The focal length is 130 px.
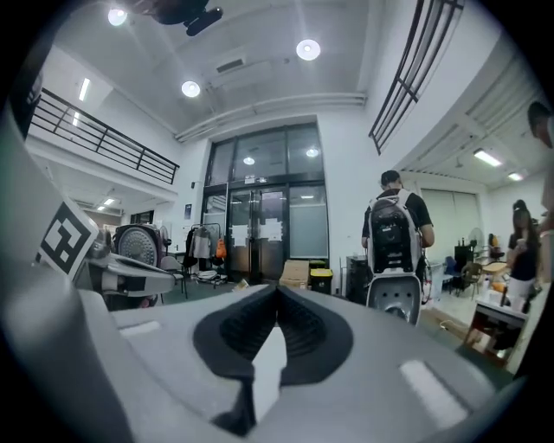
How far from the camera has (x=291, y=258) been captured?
9.664 ft

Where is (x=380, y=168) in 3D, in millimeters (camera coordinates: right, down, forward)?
(2140, -1141, 2210)

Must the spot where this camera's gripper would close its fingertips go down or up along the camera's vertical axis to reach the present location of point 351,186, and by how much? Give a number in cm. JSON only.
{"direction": "up", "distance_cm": 82.6}

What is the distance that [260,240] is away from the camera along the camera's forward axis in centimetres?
313.1

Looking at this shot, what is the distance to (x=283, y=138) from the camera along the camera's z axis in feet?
11.085

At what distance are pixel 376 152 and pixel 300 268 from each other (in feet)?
10.307

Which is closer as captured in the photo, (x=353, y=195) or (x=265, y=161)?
(x=353, y=195)

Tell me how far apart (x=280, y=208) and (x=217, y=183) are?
6.899 ft

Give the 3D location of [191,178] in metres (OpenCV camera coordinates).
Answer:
(-2.669, -1.362, 3.497)

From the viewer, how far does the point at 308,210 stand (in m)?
2.983

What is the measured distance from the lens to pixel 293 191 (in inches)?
122.64

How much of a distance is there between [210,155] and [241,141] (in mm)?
1158

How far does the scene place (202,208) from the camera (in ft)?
11.765

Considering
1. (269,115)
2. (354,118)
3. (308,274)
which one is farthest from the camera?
(269,115)

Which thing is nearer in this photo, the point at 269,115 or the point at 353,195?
the point at 353,195

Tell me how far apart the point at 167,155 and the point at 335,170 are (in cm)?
505.3

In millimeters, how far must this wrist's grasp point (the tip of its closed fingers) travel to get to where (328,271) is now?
2593

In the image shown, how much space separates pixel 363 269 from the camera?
5.267 ft

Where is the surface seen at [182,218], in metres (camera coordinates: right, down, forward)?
(-2.852, -0.126, 3.378)

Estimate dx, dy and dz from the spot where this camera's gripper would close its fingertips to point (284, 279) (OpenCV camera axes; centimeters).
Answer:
(11.2, 90.7, 201.3)

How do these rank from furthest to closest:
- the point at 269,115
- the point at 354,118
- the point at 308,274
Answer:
1. the point at 269,115
2. the point at 354,118
3. the point at 308,274

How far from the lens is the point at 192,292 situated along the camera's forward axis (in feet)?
7.231

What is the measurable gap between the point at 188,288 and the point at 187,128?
498.5 centimetres

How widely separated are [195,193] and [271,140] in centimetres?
270.6

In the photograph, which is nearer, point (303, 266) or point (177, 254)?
point (303, 266)

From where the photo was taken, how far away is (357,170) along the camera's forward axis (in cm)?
250.9

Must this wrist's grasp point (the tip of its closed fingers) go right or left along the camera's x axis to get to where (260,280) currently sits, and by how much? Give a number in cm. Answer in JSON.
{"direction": "left", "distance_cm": 41.2}
